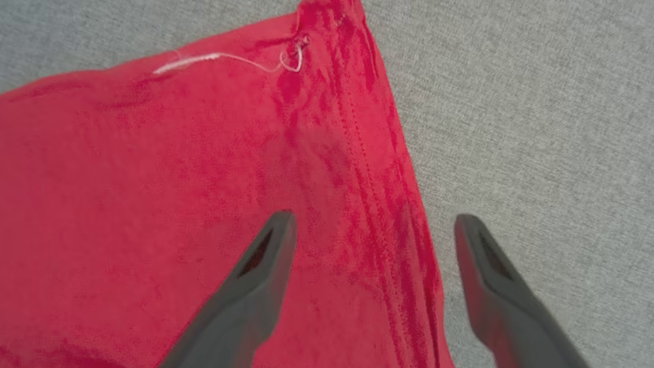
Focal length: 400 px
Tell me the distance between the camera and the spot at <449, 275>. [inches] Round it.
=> 7
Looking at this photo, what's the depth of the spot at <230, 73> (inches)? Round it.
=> 7
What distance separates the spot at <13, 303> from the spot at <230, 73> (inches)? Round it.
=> 5
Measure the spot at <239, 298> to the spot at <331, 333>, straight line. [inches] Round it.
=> 4
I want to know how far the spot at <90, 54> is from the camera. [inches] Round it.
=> 7
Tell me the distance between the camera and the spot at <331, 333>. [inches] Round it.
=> 7
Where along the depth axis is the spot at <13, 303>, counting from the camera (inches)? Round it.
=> 7
